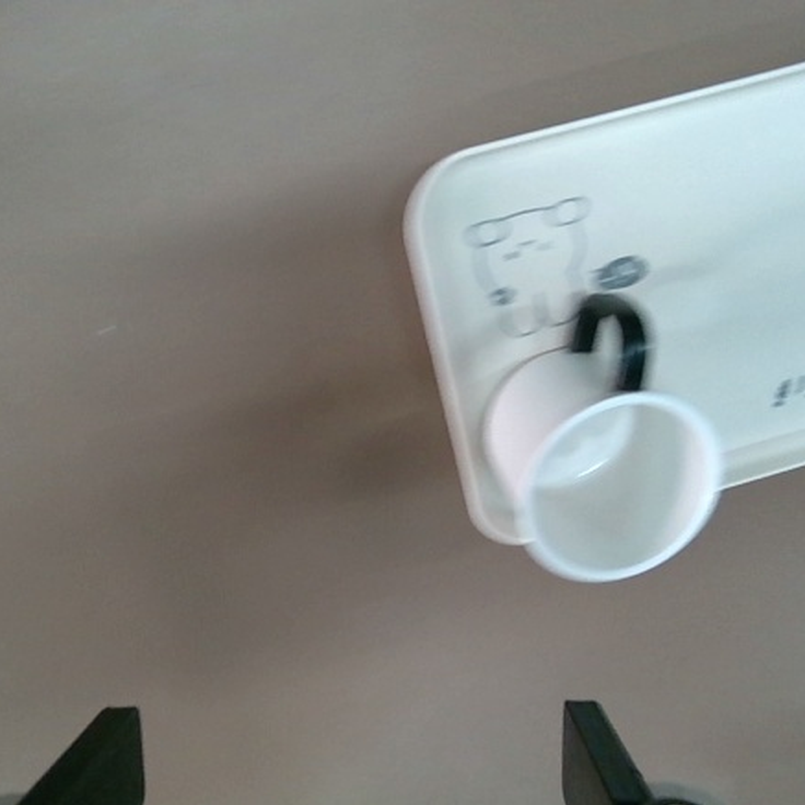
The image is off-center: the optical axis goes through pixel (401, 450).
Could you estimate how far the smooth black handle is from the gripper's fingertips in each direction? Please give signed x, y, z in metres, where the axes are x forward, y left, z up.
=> (0.164, -0.103, 0.129)
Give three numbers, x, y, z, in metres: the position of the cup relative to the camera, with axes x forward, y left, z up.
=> (0.413, -0.119, -0.011)
